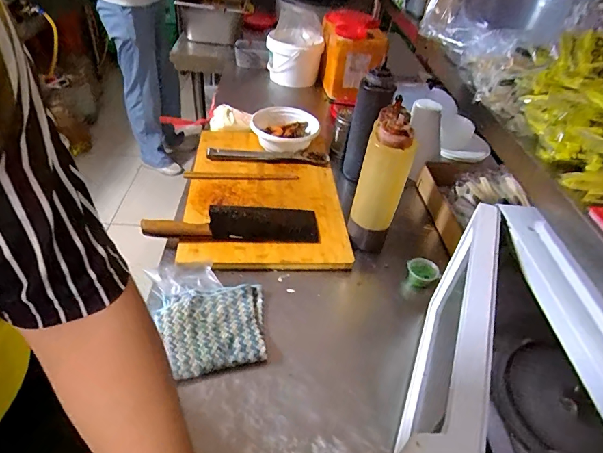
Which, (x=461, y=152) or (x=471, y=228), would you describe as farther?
(x=461, y=152)

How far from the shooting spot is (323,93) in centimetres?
122.6

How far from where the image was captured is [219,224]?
73.2cm

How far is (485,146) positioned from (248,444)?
967mm

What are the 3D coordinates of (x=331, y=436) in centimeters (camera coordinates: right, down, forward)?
(3.8, 26.8, 50.0)

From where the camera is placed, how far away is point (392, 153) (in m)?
0.638

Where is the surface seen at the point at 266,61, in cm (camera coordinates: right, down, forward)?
(-11.5, -55.2, 130.8)

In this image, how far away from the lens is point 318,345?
2.000ft

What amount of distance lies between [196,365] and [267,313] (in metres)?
0.140

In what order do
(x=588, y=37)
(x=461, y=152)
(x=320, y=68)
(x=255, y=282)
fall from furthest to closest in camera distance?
(x=320, y=68) > (x=461, y=152) > (x=255, y=282) > (x=588, y=37)

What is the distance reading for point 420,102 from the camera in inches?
35.38

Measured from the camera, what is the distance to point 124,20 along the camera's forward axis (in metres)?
1.562

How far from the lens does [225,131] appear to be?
40.77 inches

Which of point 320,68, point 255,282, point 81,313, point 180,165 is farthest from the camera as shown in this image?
point 180,165

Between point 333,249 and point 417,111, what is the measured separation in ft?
1.397

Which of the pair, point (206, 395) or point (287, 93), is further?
point (287, 93)

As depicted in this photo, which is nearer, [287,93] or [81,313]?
[81,313]

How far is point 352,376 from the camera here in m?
0.581

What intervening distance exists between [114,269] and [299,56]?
40.69 inches

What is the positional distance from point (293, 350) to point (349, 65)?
92.0 cm

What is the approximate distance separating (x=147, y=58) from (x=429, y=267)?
172.0cm

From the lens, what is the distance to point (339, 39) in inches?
41.59

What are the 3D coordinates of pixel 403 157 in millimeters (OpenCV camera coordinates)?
(164, -112, 632)
